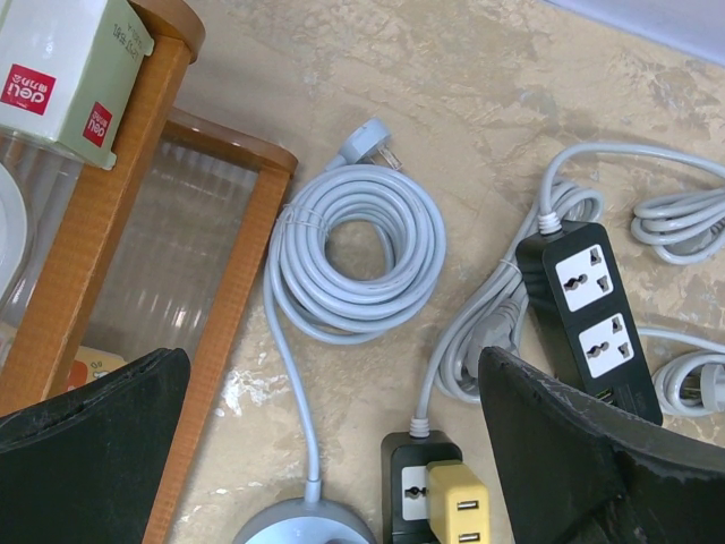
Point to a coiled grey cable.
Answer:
(356, 249)

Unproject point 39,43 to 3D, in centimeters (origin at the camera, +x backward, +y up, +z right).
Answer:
(-14.7, 7.0, -9.9)

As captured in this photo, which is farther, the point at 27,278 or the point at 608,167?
the point at 608,167

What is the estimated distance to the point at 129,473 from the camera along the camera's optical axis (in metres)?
0.109

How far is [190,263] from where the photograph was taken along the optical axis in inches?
12.99

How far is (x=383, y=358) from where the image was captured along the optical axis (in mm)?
346

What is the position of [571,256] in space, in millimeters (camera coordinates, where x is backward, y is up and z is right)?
(-304, 9, 130)

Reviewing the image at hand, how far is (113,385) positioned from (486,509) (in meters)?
0.234

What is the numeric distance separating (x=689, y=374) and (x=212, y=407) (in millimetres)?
343

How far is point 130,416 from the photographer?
109 millimetres

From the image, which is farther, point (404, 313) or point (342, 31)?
point (342, 31)

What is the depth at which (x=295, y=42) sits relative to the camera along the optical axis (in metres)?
0.355

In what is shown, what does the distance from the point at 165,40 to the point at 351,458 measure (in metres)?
0.275

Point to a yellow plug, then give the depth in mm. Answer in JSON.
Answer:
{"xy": [458, 506], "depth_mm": 269}

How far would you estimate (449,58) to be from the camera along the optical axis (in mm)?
370

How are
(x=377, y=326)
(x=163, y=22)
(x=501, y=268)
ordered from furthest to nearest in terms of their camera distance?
(x=501, y=268), (x=377, y=326), (x=163, y=22)

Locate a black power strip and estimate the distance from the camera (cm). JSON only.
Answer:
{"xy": [409, 452], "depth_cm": 31.3}

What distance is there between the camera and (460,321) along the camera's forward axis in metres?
0.334

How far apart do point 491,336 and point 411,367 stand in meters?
0.065

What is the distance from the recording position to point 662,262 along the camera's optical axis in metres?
0.382
